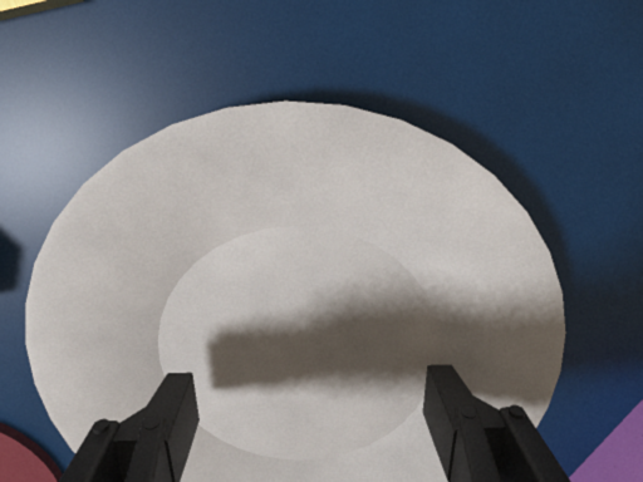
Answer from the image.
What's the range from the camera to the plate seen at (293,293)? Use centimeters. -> 15.8
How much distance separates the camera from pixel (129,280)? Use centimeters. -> 14.8
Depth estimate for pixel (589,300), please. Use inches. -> 6.5
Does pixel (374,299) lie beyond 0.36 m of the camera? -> nope
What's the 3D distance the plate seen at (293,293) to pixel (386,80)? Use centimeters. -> 8.1
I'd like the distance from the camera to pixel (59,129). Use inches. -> 5.4
